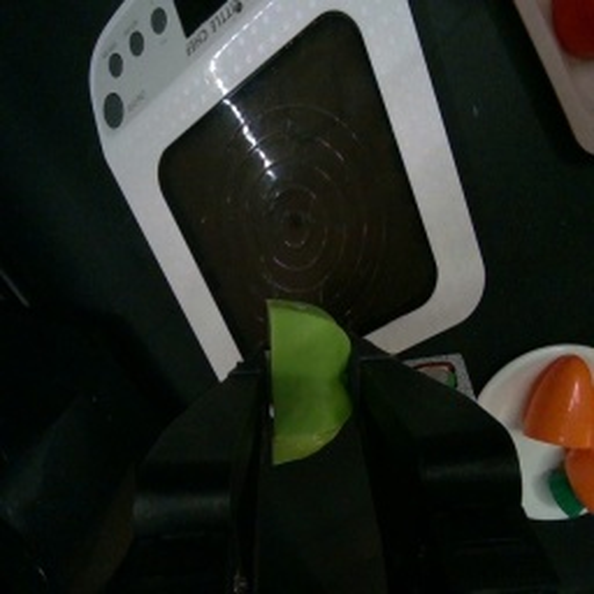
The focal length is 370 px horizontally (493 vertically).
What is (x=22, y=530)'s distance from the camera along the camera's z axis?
20.0cm

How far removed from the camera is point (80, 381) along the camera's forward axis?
0.836 feet

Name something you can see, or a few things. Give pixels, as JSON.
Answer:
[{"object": "white-rimmed scale", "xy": [284, 189]}]

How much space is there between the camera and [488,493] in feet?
0.24

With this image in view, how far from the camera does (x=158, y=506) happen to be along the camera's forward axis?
0.07 metres

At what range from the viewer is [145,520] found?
6.9 cm

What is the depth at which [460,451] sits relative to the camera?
73 millimetres
